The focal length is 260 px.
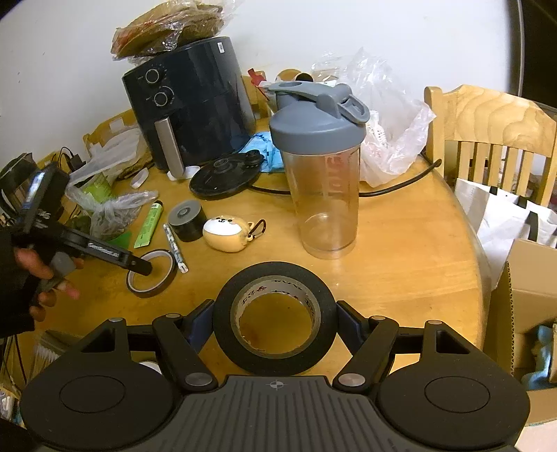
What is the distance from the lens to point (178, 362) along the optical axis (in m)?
0.067

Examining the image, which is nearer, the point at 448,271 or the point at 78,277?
the point at 448,271

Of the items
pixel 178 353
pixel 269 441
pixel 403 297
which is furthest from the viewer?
pixel 403 297

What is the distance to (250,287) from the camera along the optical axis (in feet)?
0.434

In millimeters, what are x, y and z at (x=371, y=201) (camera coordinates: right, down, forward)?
(137, -74, 349)

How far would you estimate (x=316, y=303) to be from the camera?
129mm

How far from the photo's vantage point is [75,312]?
1.167 ft

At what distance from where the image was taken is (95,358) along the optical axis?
0.061 meters

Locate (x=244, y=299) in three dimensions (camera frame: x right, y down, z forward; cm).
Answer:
(-1.4, 2.3, 13.3)

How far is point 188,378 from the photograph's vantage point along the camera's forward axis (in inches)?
2.37

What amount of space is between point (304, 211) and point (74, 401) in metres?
0.246

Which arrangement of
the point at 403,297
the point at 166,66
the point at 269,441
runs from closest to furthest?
the point at 269,441 → the point at 403,297 → the point at 166,66

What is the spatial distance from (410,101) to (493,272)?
0.862ft

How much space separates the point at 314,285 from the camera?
133 mm

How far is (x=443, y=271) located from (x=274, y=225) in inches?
8.88

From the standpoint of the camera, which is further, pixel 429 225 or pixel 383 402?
pixel 429 225

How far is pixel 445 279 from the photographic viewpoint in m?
0.245

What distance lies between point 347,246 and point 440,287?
114mm

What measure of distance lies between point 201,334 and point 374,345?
0.237 ft

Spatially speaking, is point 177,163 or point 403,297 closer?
point 403,297

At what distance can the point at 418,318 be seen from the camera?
22.8cm

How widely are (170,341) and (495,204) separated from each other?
44.0cm

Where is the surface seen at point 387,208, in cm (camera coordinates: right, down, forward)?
(15.5, -6.2, 33.2)
